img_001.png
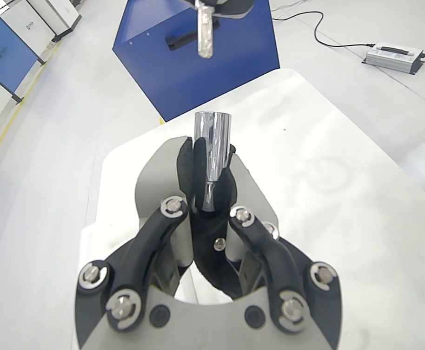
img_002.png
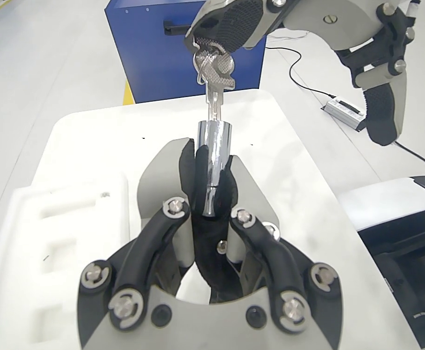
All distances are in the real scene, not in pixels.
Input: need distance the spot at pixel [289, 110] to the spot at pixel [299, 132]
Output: Approx. 22.7 centimeters.
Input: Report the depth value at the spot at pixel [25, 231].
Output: Approx. 35.8 centimeters.
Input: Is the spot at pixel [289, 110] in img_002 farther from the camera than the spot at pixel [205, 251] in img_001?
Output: Yes.
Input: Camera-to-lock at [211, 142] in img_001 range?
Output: Approx. 11.0 centimeters.
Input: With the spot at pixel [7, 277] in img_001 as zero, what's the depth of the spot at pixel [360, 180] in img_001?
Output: Approx. -104.8 centimeters.
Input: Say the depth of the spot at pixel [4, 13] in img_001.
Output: Approx. 359.4 centimeters.
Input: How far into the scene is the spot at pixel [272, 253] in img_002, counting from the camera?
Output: Approx. 7.7 centimeters.
